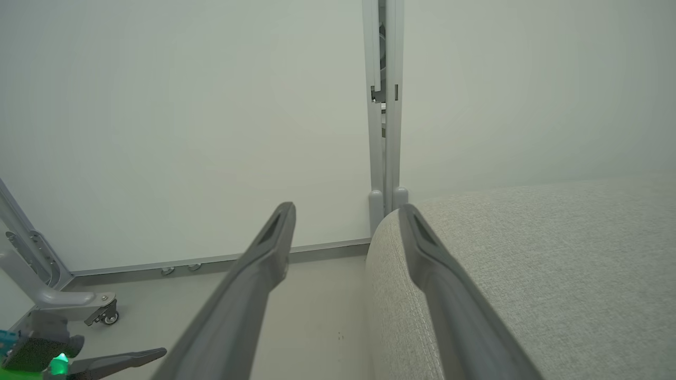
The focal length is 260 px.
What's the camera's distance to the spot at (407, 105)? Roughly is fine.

60 centimeters from the camera.

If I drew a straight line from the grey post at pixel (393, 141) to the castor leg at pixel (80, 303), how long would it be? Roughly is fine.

About 91 centimeters, straight-line.

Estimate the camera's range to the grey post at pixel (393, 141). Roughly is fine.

Approximately 64 centimeters.

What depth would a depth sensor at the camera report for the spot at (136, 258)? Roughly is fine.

About 74 centimeters.

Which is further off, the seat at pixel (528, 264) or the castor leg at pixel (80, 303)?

The castor leg is deeper.

